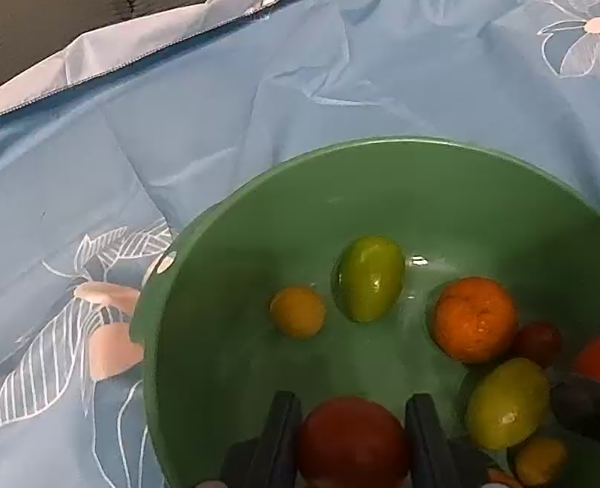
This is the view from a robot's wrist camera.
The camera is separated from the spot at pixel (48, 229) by 30.3cm.
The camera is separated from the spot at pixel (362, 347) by 22.3cm.
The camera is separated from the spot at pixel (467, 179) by 21.1cm.
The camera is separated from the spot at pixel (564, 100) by 34.8cm.
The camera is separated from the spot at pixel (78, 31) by 39.3cm.
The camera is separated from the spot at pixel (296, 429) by 10.4cm.
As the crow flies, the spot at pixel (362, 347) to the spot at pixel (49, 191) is 27.8cm.
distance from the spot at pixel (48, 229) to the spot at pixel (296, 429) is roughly 27.9cm
